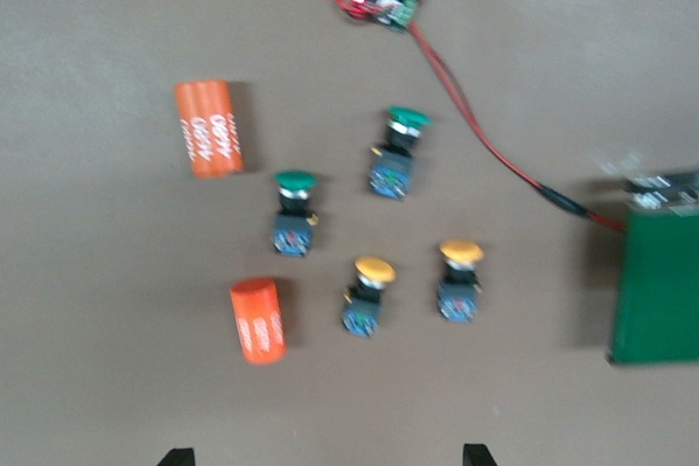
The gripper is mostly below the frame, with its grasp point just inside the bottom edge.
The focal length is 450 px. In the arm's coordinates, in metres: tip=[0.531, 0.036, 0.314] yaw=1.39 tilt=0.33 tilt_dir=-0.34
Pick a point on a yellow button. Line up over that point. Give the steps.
Yellow button: pixel (376, 269)
Spot straight below the gripper: (365, 219)
Gap right in the image: about 0.011 m
Gap up in the image: about -0.045 m
Image right, in the arm's axes = (cos(yaw), sin(yaw)) = (cos(1.39), sin(1.39)) = (0.180, 0.984)
Image up, in the arm's axes = (-sin(yaw), cos(yaw)) = (-0.984, 0.180)
Move = gap right * image right + gap up * image up = 0.011 * (0.180, 0.984) + (-0.045) * (-0.984, 0.180) = (0.046, 0.003) m
New position = tip + move = (0.531, 0.036) + (0.046, 0.003) = (0.577, 0.039) m
Distance to move = sqrt(0.046^2 + 0.003^2) = 0.046 m
Lined up before the move (within 0.02 m)? 0.046 >= 0.02, so no
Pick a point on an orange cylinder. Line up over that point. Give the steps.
Orange cylinder: pixel (205, 105)
Spot straight below the gripper: (365, 219)
Gap right in the image: about -0.134 m
Gap up in the image: about 0.112 m
Image right, in the arm's axes = (cos(yaw), sin(yaw)) = (cos(1.39), sin(1.39)) = (0.180, 0.984)
Image up, in the arm's axes = (-sin(yaw), cos(yaw)) = (-0.984, 0.180)
Move = gap right * image right + gap up * image up = -0.134 * (0.180, 0.984) + 0.112 * (-0.984, 0.180) = (-0.134, -0.112) m
New position = tip + move = (0.531, 0.036) + (-0.134, -0.112) = (0.397, -0.076) m
Distance to move = sqrt((-0.134)^2 + (-0.112)^2) = 0.175 m
Lined up before the move (within 0.02 m)? 0.175 >= 0.02, so no
